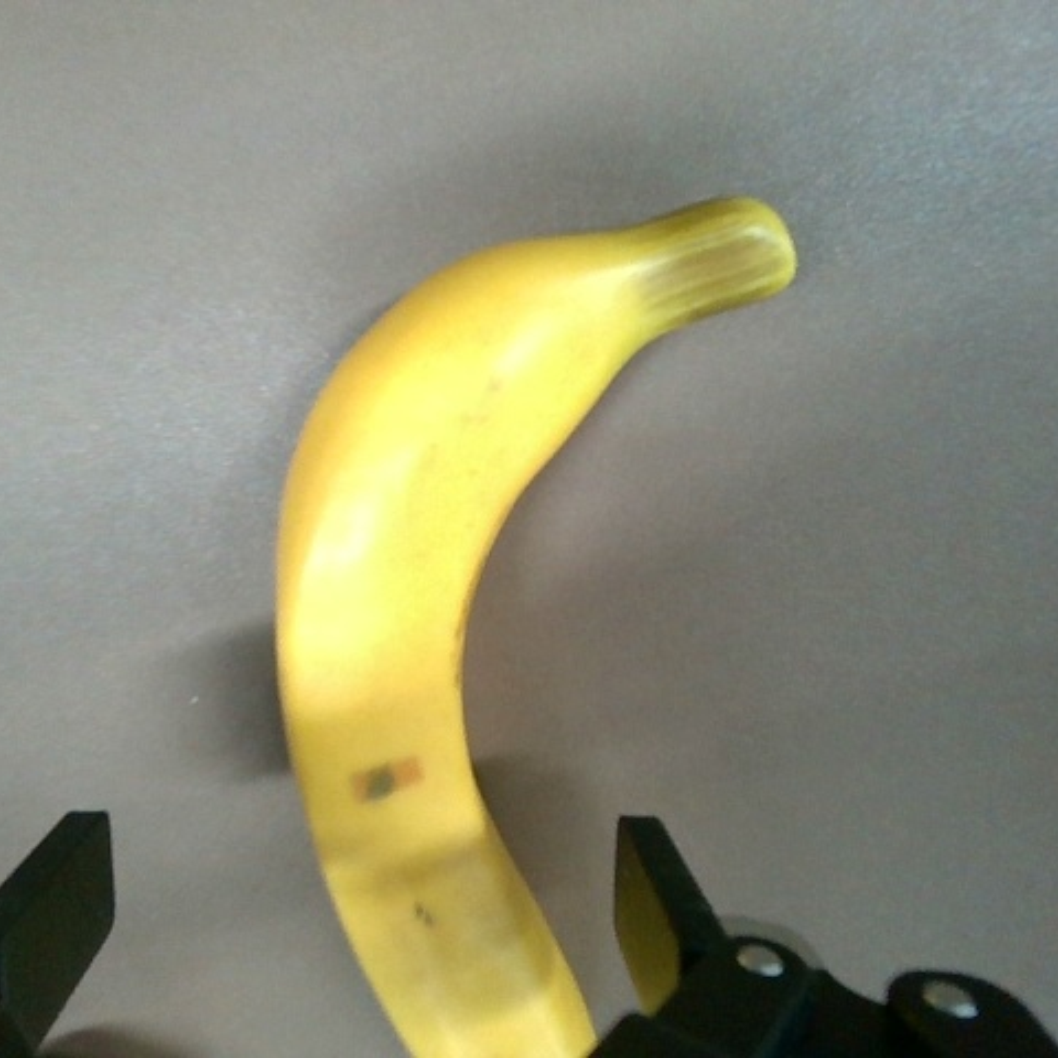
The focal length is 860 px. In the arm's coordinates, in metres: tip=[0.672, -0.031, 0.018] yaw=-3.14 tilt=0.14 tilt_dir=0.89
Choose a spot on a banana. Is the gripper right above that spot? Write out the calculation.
Banana: pixel (437, 419)
Where the gripper would land: (363, 861)
Error right in the image ≈ 0.016 m
Error up in the image ≈ 0.085 m
Image right, in the arm's axes = (cos(yaw), sin(yaw)) = (cos(-3.14), sin(-3.14)) = (-1.000, -0.002)
Image up, in the arm's axes = (-sin(yaw), cos(yaw)) = (0.002, -1.000)
Move = error right · image right + error up · image up = 0.016 · (-1.000, -0.002) + 0.085 · (0.002, -1.000) = (-0.016, -0.085) m
Goal = tip + move = (0.672, -0.031) + (-0.016, -0.085) = (0.656, -0.116) m
Length of the move = √((-0.016)² + (-0.085)²) = 0.086 m
Lined up (within 0.02 m)? 0.086 ≥ 0.02, so no
